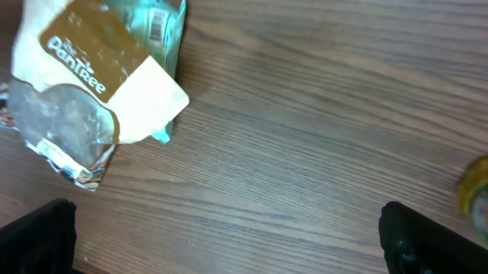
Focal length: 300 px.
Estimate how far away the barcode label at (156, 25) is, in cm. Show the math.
Real size ≈ 2.8 cm
Edges: (152, 43), (160, 9)
Size in the image = √((160 - 152)² + (43 - 9)²) = 35 px
Distance = focal length · real size / size in the image = 300 · 2.8 / 35 = 24.0 cm
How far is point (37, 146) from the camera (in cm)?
30.6
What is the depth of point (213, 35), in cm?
26.0
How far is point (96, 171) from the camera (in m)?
0.323
